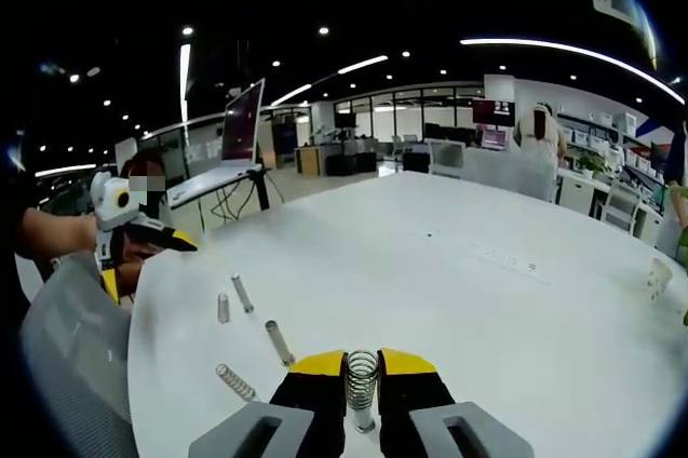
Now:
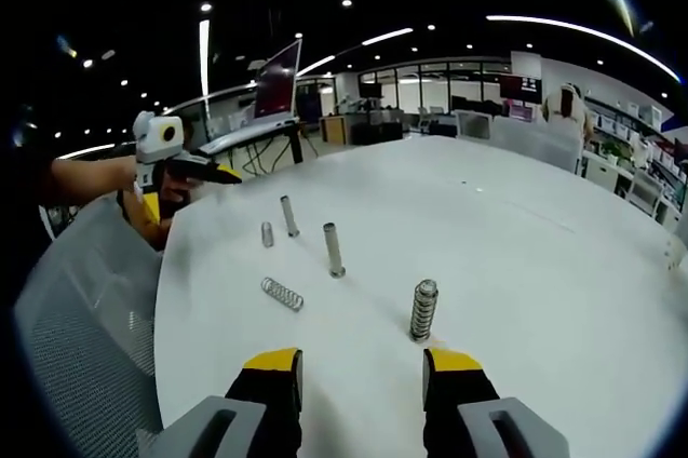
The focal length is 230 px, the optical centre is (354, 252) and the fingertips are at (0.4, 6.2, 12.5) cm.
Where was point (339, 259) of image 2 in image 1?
[286, 352]
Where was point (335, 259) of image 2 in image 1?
[282, 352]
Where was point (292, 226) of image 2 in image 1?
[246, 302]
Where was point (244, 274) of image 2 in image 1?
[202, 353]
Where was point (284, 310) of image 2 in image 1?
[237, 397]
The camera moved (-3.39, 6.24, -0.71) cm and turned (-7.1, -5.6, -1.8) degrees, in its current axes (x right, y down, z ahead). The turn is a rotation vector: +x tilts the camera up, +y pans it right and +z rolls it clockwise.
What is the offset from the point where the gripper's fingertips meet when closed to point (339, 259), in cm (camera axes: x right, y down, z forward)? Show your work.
Same point in image 1: (286, 352)
Lens distortion: too large to triangulate
Estimated depth ≈ 23.0 cm
Right of the camera = (x - centre x) · depth / focal length = (339 - 354) · 23.0 / 230 = -1.5 cm
Down from the camera = (y - centre y) · depth / focal length = (259 - 252) · 23.0 / 230 = 0.7 cm
Offset = (right, down, depth) - fingertips = (-1.5, 0.7, 23.0) - (0.4, 6.2, 12.5) = (-1.9, -5.5, 10.5) cm
Between the fingers? no
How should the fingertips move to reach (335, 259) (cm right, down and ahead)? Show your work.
Same point in image 1: (282, 352)
Lens distortion: too large to triangulate
Estimated depth ≈ 22.8 cm
Right of the camera = (x - centre x) · depth / focal length = (335 - 354) · 22.8 / 230 = -1.9 cm
Down from the camera = (y - centre y) · depth / focal length = (259 - 252) · 22.8 / 230 = 0.7 cm
Offset = (right, down, depth) - fingertips = (-1.9, 0.7, 22.8) - (0.4, 6.2, 12.5) = (-2.3, -5.5, 10.3) cm
Between the fingers? no
